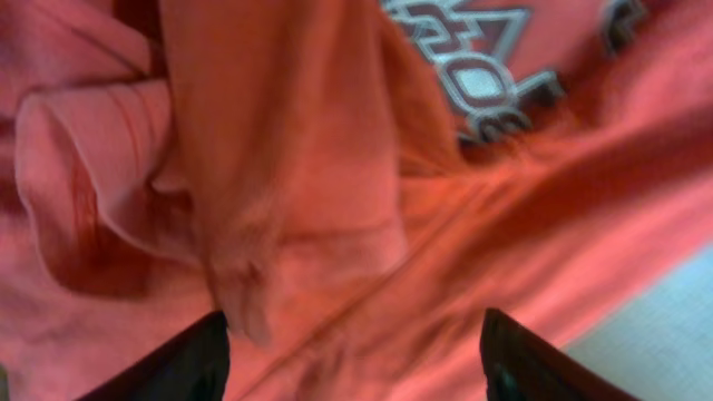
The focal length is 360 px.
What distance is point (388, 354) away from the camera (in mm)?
141

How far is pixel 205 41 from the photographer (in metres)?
0.085

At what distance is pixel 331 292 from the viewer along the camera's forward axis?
139 millimetres

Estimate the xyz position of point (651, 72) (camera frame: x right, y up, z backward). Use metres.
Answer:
(0.101, 0.044, -0.123)

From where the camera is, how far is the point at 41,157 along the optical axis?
0.093 m

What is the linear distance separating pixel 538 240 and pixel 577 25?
0.261 ft

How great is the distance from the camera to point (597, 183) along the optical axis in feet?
0.431

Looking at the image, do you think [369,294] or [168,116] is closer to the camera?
[168,116]

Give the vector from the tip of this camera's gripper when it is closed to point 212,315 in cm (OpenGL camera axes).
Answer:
(-3.4, 0.6, 0.8)

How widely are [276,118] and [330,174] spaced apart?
23 millimetres

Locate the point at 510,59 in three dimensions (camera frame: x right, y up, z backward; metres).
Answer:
(0.056, 0.052, -0.131)

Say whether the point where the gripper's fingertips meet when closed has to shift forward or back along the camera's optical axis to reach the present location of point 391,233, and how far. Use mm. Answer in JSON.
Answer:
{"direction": "forward", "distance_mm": 23}

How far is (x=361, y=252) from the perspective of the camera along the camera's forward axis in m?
0.117

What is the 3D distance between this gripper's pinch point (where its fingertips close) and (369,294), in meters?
0.046

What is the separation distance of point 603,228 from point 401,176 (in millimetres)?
77

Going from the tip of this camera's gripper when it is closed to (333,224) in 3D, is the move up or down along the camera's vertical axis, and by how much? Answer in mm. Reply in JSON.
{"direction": "up", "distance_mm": 27}

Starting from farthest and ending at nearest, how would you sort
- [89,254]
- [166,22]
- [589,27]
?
1. [589,27]
2. [89,254]
3. [166,22]

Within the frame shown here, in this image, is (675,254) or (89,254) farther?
(675,254)

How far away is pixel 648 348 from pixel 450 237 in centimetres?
12.3

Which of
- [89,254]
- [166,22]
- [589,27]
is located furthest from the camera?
[589,27]

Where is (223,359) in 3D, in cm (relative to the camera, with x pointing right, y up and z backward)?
(-3.5, -4.1, -9.3)

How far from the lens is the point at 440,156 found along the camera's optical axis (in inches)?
4.97

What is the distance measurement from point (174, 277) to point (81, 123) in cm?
5.3

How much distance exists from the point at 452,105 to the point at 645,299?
131mm

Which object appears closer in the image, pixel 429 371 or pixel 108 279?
pixel 108 279

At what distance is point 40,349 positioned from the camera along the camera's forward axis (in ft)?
0.433

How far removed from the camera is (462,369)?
148mm
